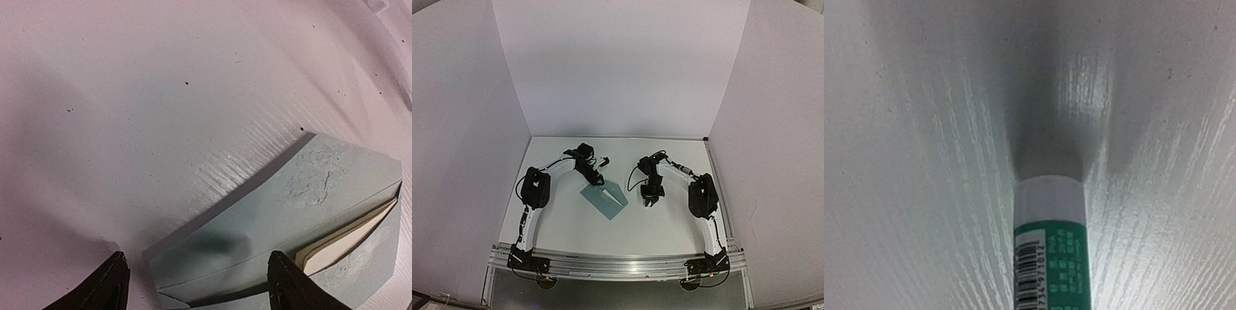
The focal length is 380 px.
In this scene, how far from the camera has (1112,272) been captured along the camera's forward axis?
132mm

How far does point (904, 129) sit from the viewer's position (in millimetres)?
104

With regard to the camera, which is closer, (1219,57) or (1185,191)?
(1219,57)

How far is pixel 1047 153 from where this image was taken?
0.102 m

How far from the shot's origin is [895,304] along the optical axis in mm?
181

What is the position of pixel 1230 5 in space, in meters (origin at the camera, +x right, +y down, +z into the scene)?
(0.041, -0.032, 0.068)

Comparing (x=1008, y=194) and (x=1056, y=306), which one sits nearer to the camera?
(x=1056, y=306)

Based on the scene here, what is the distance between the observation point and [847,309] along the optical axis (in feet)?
0.660

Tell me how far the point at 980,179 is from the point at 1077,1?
59 millimetres

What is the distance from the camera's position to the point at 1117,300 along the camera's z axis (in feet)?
0.477

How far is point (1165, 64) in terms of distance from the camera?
0.080 meters

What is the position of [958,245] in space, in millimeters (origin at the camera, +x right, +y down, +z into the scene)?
(-26, 32, 135)

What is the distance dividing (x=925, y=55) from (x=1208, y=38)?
0.065m

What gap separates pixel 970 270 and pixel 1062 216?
6.9 centimetres

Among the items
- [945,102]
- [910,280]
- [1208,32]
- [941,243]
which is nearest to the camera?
[1208,32]

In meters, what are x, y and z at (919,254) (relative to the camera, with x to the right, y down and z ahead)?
(-0.044, 0.039, 0.144)

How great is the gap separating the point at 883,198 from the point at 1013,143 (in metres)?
0.055

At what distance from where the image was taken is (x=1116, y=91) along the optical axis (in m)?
0.087

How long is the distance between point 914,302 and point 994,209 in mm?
91

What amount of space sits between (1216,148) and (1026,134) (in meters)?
0.050

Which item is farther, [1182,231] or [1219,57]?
[1182,231]

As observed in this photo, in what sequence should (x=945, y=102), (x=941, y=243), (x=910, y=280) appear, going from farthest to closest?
(x=910, y=280) → (x=941, y=243) → (x=945, y=102)

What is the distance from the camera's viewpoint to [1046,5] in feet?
0.250
